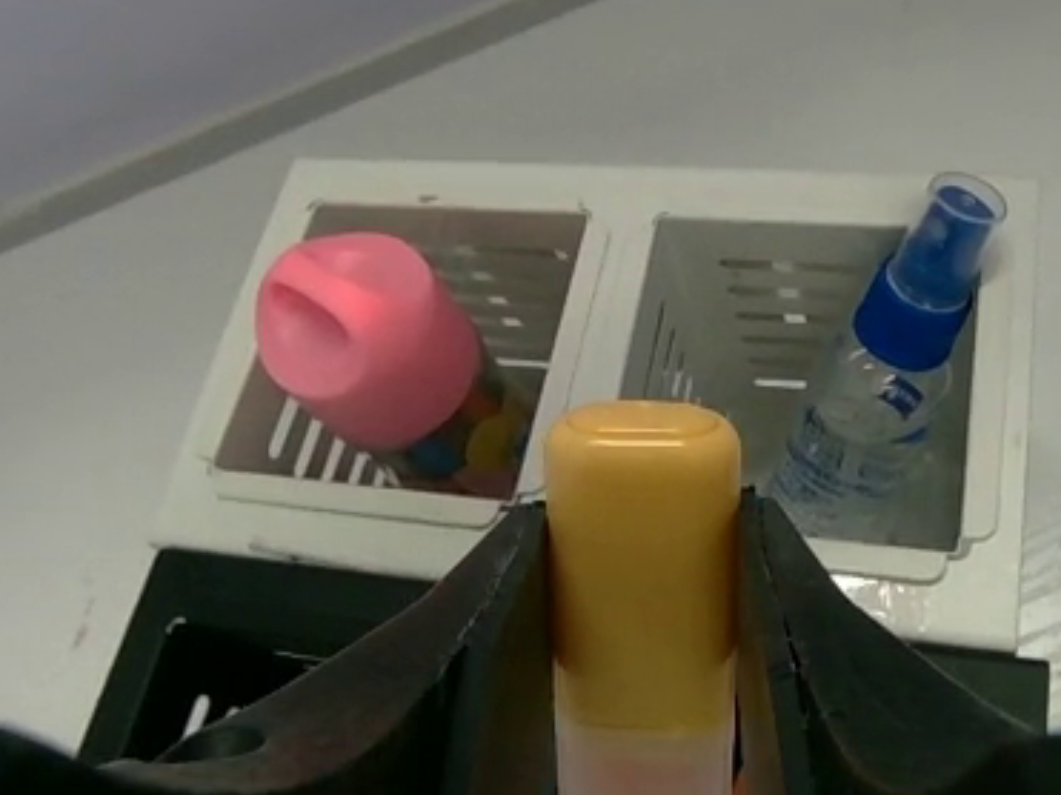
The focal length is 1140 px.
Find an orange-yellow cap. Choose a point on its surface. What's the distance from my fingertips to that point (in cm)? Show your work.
Where the fingertips would meet: pixel (646, 529), depth: about 14.9 cm
Orange-yellow cap: pixel (639, 473), depth: about 13.5 cm
Ahead = object depth - fingertip depth = 13.5 - 14.9 = -1.4 cm
Right of the fingertips: about 0.0 cm
Down from the fingertips: about -0.8 cm
Straight-line distance = sqrt(ahead^2 + right^2 + down^2) = sqrt((-1.4)^2 + 0.0^2 + (-0.8)^2) = 1.6 cm
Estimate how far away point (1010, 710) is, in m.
0.203
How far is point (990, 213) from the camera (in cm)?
24.0
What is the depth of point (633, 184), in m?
0.275
